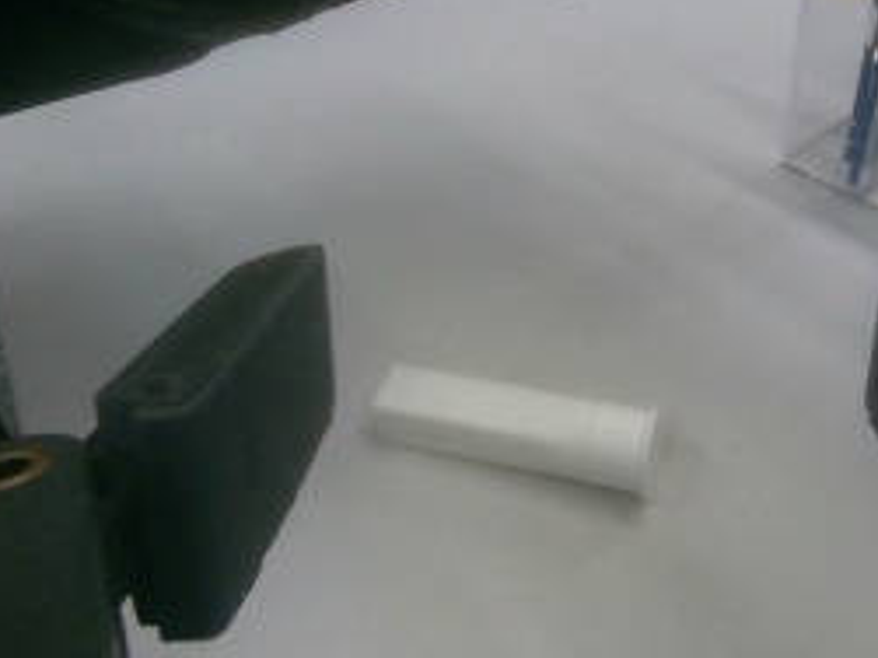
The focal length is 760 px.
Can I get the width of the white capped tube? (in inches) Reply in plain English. In reality, the white capped tube is 1.0 inches wide.
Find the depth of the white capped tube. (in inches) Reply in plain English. From the viewpoint of this photo, the white capped tube is 8.9 inches away.
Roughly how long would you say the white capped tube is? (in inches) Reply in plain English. Judging from the image, the white capped tube is about 3.5 inches long.
